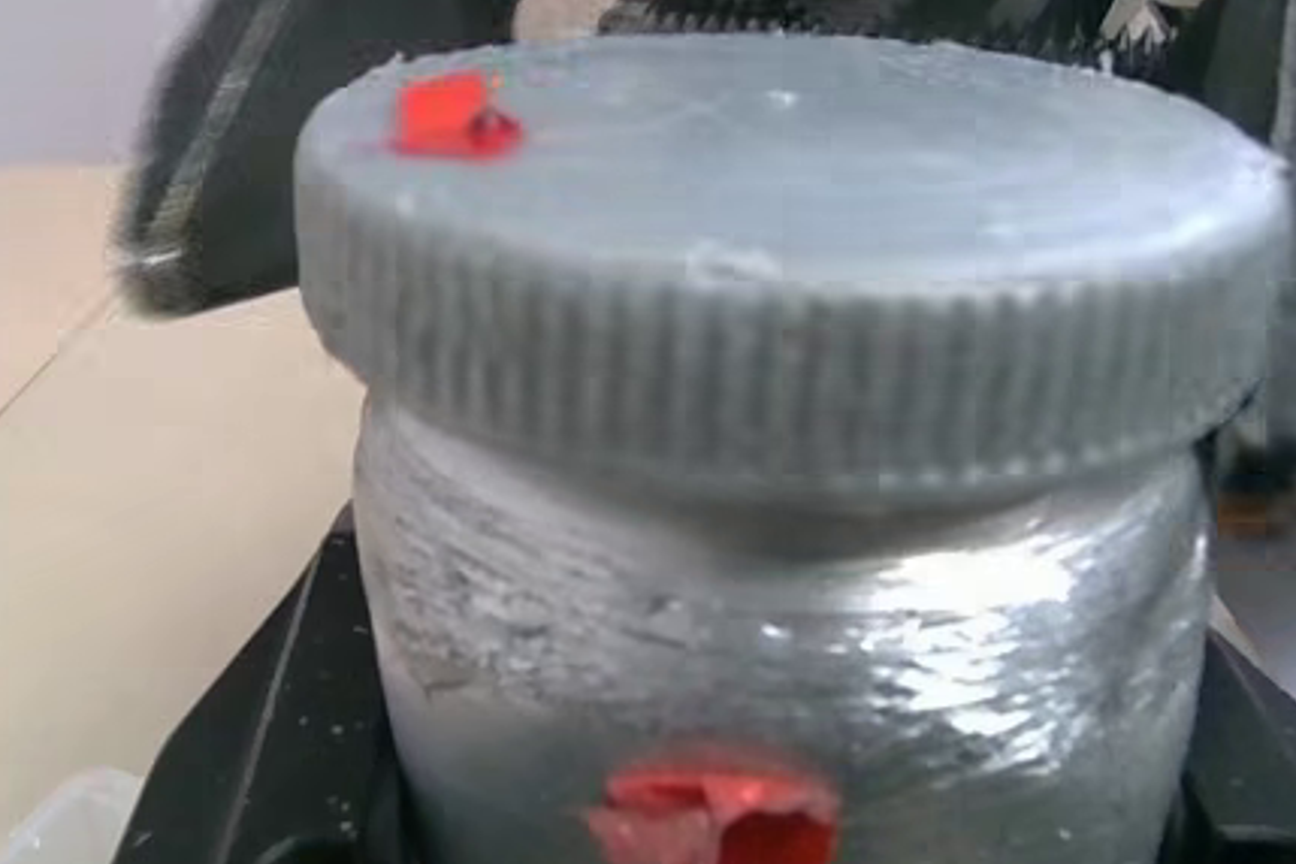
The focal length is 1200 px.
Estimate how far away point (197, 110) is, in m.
0.072
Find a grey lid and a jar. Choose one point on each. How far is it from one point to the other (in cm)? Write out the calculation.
Grey lid: at (599, 318), depth: about 5.3 cm
Jar: at (802, 382), depth: about 5.2 cm
Offset across the image: about 0.9 cm
Depth offset = 5.3 - 5.2 = 0.1 cm
Total distance = sqrt(offset across the image^2 + depth offset^2) = sqrt(0.9^2 + 0.1^2) = 0.9 cm
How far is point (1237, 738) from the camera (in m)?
0.065
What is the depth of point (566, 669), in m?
0.057
